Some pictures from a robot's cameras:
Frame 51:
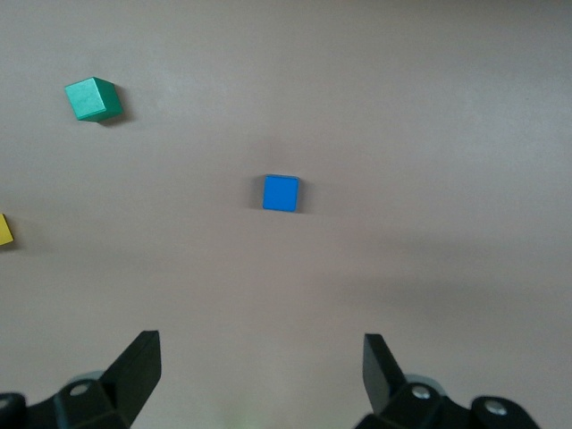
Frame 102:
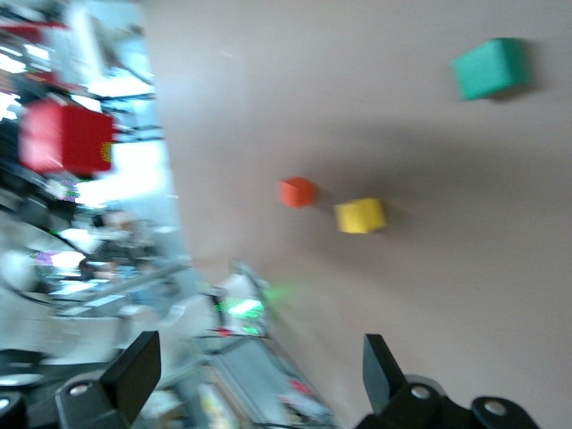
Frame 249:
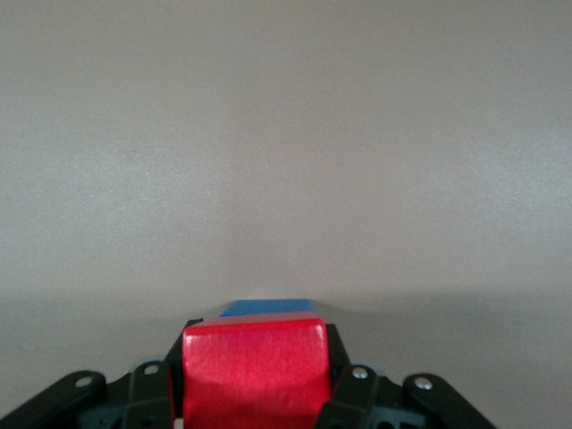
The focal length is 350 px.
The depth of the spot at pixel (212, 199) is twenty-two centimetres.
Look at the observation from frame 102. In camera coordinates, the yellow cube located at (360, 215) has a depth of fifty-eight centimetres.
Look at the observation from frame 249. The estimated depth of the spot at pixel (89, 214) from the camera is twenty-two centimetres.
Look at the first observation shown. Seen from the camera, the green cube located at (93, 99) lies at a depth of forty-nine centimetres.
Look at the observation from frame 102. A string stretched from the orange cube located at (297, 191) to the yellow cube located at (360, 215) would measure eighteen centimetres.
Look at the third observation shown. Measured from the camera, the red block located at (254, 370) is twelve centimetres away.
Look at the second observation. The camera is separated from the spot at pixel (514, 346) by forty-seven centimetres.
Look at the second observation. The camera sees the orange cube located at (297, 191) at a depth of seventy-two centimetres.
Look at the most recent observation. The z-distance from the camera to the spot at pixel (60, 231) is twenty-two centimetres.
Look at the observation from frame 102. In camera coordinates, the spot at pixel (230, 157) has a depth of one hundred three centimetres.
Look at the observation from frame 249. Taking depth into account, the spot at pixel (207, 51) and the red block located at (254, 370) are twenty centimetres apart.
